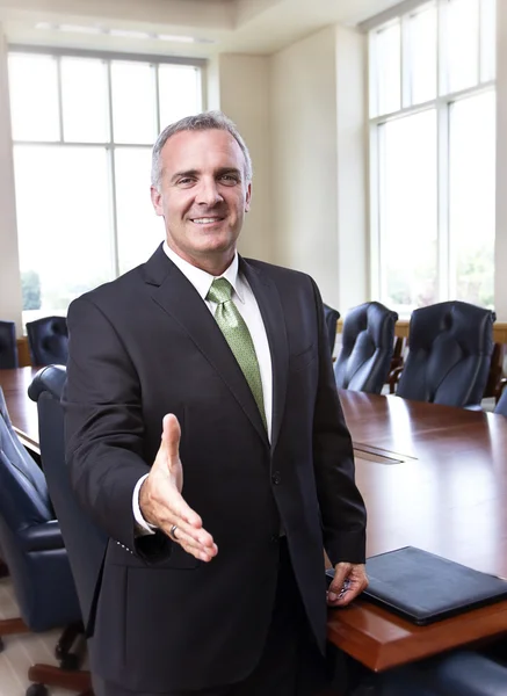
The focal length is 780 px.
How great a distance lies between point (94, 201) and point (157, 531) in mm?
8671

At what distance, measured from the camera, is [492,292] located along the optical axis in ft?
24.2

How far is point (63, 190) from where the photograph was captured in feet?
30.3

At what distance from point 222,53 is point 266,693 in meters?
8.97

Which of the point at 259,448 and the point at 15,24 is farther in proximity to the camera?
the point at 15,24

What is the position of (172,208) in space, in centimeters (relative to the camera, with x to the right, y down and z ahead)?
(-14, -25, 139)

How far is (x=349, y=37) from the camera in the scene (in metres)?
8.45

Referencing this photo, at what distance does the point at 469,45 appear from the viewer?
24.1 ft

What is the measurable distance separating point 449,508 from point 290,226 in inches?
300

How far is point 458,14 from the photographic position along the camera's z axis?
7.40m

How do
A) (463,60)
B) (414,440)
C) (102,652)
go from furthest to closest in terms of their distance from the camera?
(463,60) > (414,440) > (102,652)

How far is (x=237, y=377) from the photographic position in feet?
4.28

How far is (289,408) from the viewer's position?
137 centimetres

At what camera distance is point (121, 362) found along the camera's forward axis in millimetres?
1254

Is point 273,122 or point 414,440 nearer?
point 414,440

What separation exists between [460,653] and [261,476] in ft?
1.53

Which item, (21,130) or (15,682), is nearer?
(15,682)

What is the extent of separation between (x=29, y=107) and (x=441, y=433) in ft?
24.3

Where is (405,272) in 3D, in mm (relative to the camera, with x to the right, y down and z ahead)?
(1650, -825, 8484)

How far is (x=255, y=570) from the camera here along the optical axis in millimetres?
1337

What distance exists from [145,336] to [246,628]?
0.52 m

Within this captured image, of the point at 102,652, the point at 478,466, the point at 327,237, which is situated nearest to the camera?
the point at 102,652

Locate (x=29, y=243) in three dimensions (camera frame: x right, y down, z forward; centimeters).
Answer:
(-262, -123, 913)
